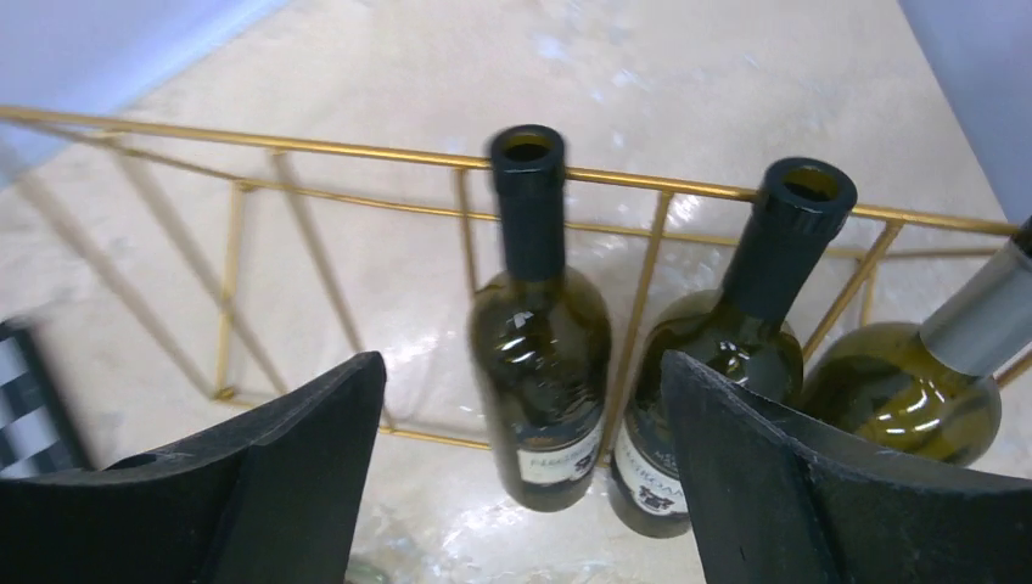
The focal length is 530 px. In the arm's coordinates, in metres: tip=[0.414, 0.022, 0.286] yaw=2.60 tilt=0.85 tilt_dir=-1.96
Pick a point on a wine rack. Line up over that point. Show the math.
Wine rack: pixel (668, 187)
Where the gripper would land: (556, 362)
Offset right in the image ≈ 0.047 m
Offset up in the image ≈ 0.071 m
Image right, in the arm's axes = (cos(yaw), sin(yaw)) = (cos(2.60), sin(2.60)) = (-0.857, 0.516)
Image up, in the arm's axes = (-sin(yaw), cos(yaw)) = (-0.516, -0.857)
Move = offset right × image right + offset up × image up = 0.047 × (-0.857, 0.516) + 0.071 × (-0.516, -0.857) = (-0.077, -0.037) m
Target = tip + move = (0.414, 0.022) + (-0.077, -0.037) = (0.337, -0.015) m
Distance to move = √((-0.077)² + (-0.037)²) = 0.085 m
Lined up before the move (within 0.02 m)? 0.085 ≥ 0.02, so no
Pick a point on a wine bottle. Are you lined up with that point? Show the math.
Wine bottle: pixel (901, 388)
Where the gripper would land: (556, 362)
Offset right in the image ≈ 0.147 m
Offset up in the image ≈ -0.011 m
Image right, in the arm's axes = (cos(yaw), sin(yaw)) = (cos(2.60), sin(2.60)) = (-0.857, 0.516)
Image up, in the arm's axes = (-sin(yaw), cos(yaw)) = (-0.516, -0.857)
Move = offset right × image right + offset up × image up = 0.147 × (-0.857, 0.516) + (-0.011) × (-0.516, -0.857) = (-0.120, 0.085) m
Target = tip + move = (0.414, 0.022) + (-0.120, 0.085) = (0.294, 0.107) m
Distance to move = √((-0.120)² + 0.085²) = 0.147 m
Lined up (within 0.02 m)? 0.147 ≥ 0.02, so no
